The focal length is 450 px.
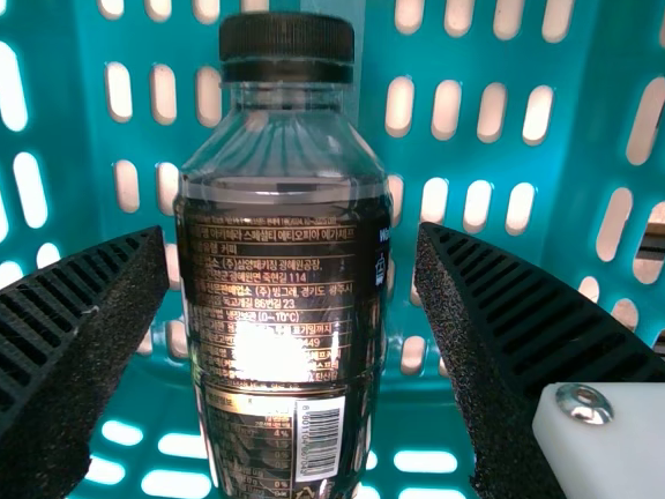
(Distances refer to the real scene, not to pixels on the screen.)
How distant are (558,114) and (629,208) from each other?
45 mm

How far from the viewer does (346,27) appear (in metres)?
0.124

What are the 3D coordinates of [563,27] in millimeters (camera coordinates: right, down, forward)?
(83, -80, 161)

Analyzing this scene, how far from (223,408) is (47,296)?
0.060 metres

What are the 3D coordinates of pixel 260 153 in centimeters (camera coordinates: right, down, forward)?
(-1.9, -2.5, 11.7)

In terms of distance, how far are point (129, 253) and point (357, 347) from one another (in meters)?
0.067

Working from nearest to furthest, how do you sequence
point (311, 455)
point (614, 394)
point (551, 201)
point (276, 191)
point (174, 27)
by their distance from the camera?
1. point (614, 394)
2. point (276, 191)
3. point (311, 455)
4. point (174, 27)
5. point (551, 201)

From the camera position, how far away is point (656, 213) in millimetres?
147

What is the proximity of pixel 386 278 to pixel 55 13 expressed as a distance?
5.67 inches

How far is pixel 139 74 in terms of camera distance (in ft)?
0.545

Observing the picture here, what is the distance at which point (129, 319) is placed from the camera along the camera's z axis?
0.365 ft

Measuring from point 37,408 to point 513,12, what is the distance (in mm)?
181

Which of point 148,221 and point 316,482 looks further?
point 148,221

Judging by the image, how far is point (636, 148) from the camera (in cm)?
15.1

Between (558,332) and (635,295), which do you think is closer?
(558,332)

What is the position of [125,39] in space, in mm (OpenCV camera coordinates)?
(-77, -78, 161)

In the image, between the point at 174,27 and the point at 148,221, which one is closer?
the point at 174,27

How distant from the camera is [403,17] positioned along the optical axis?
0.160 m

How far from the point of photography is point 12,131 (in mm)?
142

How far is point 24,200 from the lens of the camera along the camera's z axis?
15.8cm

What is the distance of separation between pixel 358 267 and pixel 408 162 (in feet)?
0.245

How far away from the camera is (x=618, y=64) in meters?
0.153

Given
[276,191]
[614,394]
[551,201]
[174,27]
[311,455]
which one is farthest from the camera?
[551,201]
